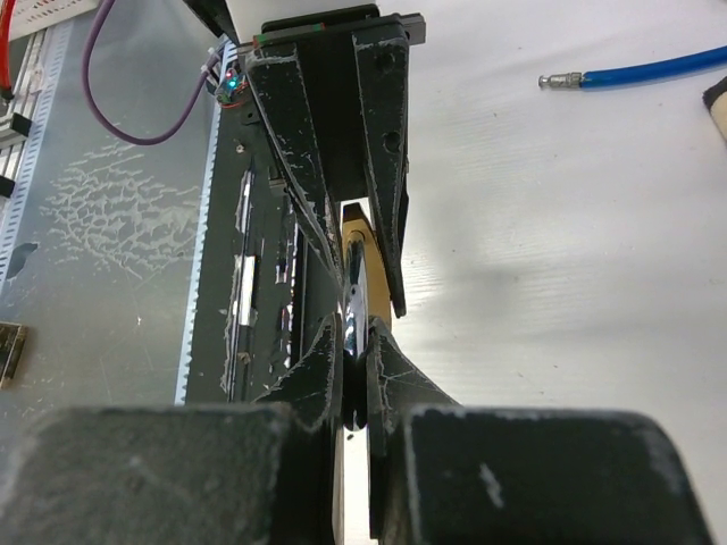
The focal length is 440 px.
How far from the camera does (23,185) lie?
652 mm

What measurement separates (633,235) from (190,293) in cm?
40.3

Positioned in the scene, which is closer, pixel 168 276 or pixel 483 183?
pixel 483 183

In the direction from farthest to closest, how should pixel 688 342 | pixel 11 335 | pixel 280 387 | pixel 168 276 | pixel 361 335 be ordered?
pixel 11 335
pixel 168 276
pixel 688 342
pixel 361 335
pixel 280 387

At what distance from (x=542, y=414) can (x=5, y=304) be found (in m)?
0.736

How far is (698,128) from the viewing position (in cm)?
31.7

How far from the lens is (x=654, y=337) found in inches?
11.50

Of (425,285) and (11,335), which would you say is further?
(11,335)

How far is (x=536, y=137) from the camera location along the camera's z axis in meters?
0.364

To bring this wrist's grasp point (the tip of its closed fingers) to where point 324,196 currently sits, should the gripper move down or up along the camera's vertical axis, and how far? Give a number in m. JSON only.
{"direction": "up", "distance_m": 0.051}

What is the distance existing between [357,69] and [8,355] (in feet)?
1.897

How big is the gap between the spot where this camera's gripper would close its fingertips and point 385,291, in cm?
5.0

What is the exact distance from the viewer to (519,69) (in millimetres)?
387

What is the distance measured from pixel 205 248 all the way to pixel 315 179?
1.027 ft

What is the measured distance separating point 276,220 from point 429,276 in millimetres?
171

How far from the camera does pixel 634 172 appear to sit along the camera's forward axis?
12.85 inches

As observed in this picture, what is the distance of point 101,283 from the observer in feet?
1.703

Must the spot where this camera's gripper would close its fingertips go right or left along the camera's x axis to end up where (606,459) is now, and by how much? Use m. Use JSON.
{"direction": "right", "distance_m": 0.020}

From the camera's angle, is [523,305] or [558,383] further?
[523,305]

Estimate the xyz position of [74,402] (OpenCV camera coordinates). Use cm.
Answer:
(-31.6, 14.1, 48.0)

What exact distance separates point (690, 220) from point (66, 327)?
62.5 centimetres

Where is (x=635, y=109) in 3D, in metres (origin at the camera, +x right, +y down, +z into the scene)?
(0.210, -0.127, 0.339)

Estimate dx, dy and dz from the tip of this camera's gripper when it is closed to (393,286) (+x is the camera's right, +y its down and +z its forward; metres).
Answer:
(0.016, -0.011, 0.054)

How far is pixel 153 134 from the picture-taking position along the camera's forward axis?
0.563m

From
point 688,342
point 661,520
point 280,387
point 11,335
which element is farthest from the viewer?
point 11,335

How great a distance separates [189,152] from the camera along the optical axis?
0.525 metres

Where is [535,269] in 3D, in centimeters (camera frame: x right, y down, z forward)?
(13.0, -0.3, 33.5)
